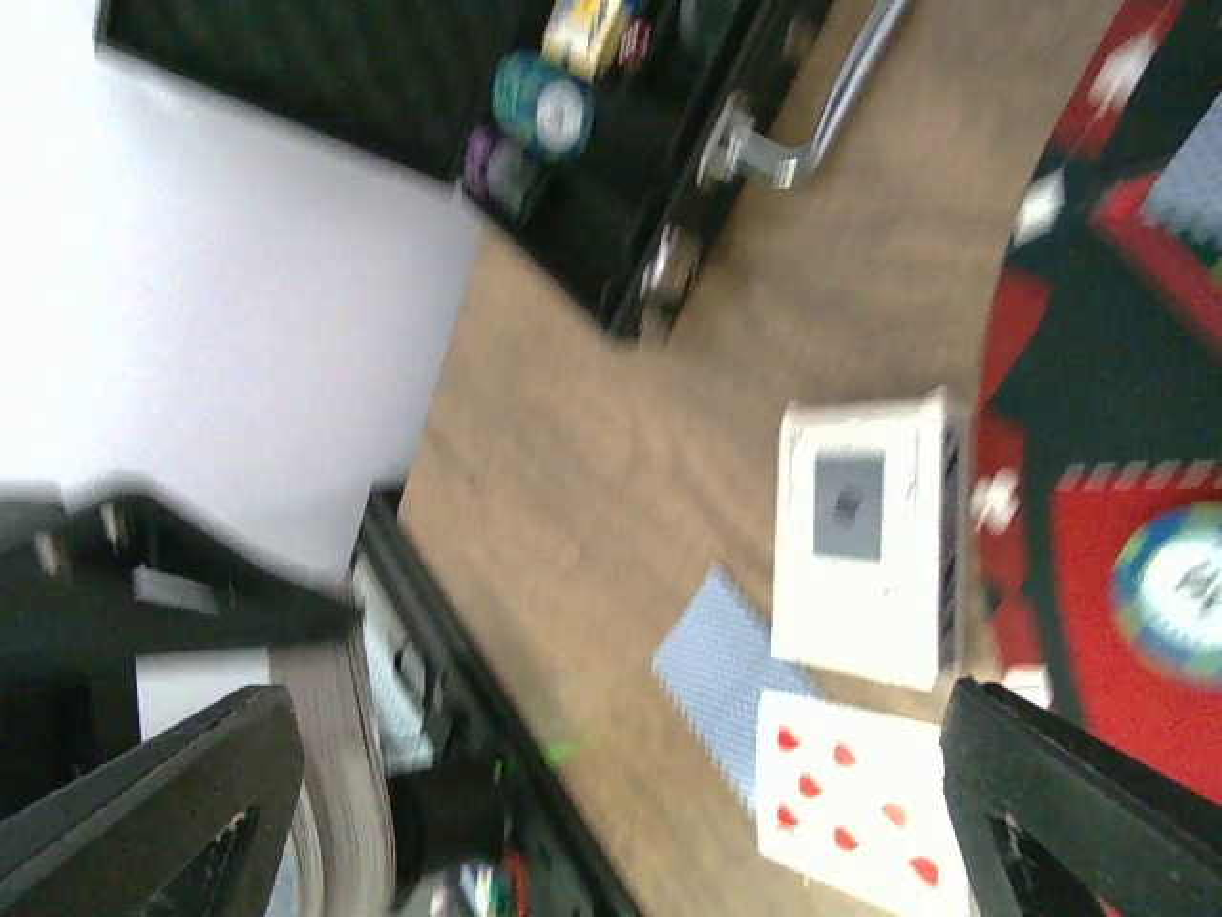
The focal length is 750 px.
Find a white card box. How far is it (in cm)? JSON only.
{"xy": [871, 482], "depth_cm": 25.6}
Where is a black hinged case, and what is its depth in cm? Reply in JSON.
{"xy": [384, 75], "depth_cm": 44.9}
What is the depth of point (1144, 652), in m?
0.204
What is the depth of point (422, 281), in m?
0.589
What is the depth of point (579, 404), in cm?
42.5
